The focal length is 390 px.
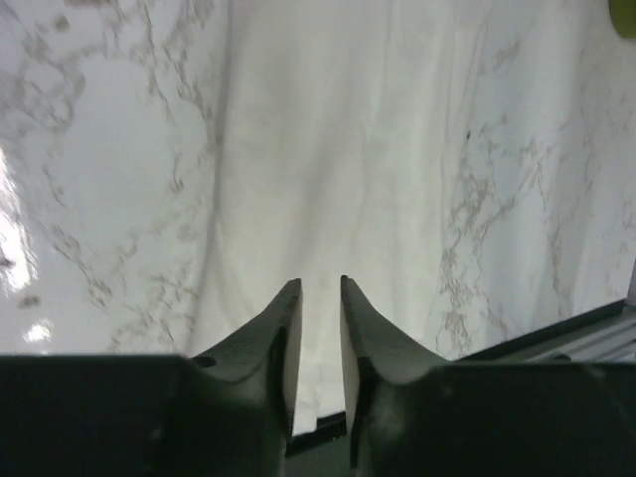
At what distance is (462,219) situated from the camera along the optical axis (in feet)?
1.188

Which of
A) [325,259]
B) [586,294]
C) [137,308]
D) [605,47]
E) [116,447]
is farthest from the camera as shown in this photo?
[586,294]

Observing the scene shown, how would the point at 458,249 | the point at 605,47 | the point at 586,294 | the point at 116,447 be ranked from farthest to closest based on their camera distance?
1. the point at 586,294
2. the point at 605,47
3. the point at 458,249
4. the point at 116,447

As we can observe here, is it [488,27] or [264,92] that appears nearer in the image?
[264,92]

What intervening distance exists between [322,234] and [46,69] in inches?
7.50

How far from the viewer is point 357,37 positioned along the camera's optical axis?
26.3 cm

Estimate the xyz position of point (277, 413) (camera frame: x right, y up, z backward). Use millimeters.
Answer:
(-8, -31, -68)

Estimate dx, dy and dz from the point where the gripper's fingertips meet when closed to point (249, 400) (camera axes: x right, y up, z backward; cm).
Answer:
(-0.7, 0.0, 10.3)

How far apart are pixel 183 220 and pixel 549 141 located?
0.362 m

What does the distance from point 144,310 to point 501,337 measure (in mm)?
374

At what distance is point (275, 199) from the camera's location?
0.889 feet

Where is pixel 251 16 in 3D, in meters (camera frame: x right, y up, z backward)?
(-0.043, 0.135, -0.234)

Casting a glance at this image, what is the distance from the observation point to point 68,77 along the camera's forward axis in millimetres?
201

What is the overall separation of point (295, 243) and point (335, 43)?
5.51 inches

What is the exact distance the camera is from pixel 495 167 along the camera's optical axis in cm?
36.6

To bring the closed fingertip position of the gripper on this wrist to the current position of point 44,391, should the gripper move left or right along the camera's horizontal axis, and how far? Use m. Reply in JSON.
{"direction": "left", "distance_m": 0.022}

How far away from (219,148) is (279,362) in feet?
0.648

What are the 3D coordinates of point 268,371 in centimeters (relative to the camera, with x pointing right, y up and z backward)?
(-1.0, -2.4, -7.0)

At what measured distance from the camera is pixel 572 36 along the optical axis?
1.228 ft

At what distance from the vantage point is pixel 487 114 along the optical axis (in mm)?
346

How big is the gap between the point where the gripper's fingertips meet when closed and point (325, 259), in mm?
153

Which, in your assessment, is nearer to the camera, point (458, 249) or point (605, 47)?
point (458, 249)

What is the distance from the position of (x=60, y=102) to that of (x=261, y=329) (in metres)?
0.188

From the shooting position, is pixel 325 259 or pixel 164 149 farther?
pixel 325 259

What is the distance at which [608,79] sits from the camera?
418 millimetres

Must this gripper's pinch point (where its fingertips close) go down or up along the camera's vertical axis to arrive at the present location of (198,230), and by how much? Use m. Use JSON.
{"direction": "up", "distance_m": 0.025}

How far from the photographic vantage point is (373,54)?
271mm
